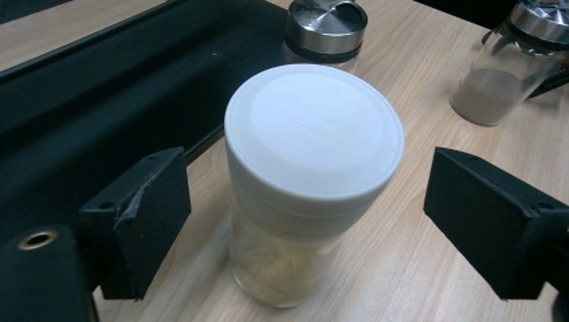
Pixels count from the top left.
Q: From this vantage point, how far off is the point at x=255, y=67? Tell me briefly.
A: The estimated depth of the point at x=255, y=67 from the camera is 0.326 m.
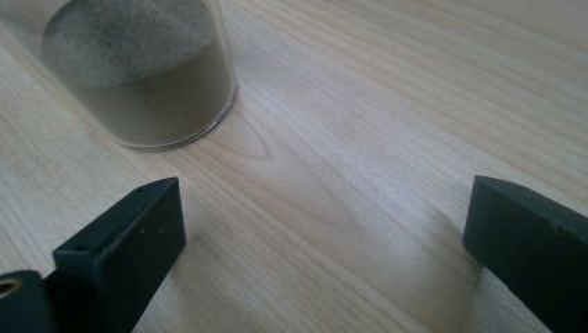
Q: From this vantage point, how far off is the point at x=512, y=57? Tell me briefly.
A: The estimated depth of the point at x=512, y=57 from the camera is 0.160 m.
